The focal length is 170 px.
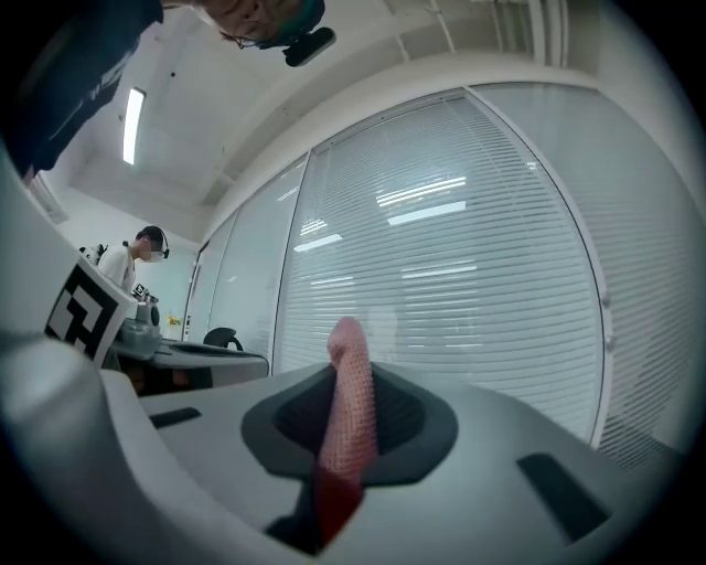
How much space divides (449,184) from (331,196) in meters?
0.502

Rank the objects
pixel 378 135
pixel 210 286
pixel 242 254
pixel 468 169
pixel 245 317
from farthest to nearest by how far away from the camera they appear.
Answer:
pixel 210 286, pixel 242 254, pixel 245 317, pixel 378 135, pixel 468 169

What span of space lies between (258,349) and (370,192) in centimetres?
86.3

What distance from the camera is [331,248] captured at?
62.9 centimetres

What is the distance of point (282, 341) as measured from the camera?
0.638 m

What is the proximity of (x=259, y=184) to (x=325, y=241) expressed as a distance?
128.6 cm

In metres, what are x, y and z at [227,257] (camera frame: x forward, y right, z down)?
(1.283, -1.125, -0.196)

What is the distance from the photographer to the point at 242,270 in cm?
101.3

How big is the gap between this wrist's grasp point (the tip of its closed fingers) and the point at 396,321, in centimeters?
36.3

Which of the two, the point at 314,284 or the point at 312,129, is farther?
the point at 312,129

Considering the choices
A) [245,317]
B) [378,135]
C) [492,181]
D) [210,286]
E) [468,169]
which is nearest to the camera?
[492,181]

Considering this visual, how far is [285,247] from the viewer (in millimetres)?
779

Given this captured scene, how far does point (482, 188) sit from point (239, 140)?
2815 millimetres

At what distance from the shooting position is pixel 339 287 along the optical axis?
1.854 ft

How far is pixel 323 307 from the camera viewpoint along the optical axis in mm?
578

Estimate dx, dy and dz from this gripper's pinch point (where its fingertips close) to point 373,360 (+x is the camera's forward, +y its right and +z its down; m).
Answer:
(0.337, 0.065, 0.177)

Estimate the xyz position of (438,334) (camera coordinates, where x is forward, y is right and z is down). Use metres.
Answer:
(0.377, 0.213, 0.139)

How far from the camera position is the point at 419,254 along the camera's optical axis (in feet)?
1.493

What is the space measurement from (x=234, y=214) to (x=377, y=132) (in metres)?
1.743

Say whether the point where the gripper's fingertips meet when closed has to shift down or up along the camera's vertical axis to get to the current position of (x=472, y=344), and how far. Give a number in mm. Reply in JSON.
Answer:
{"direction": "down", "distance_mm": 102}

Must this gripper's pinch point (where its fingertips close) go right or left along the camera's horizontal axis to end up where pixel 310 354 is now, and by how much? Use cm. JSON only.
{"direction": "left", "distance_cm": 14.5}

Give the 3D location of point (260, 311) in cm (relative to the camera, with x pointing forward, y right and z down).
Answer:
(76.4, -46.2, 16.2)

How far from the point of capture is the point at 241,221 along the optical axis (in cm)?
135.8

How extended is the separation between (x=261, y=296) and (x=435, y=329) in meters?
0.790

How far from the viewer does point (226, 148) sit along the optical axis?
1.643 m

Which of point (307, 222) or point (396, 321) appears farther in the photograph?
point (307, 222)

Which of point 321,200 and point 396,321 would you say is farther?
point 321,200
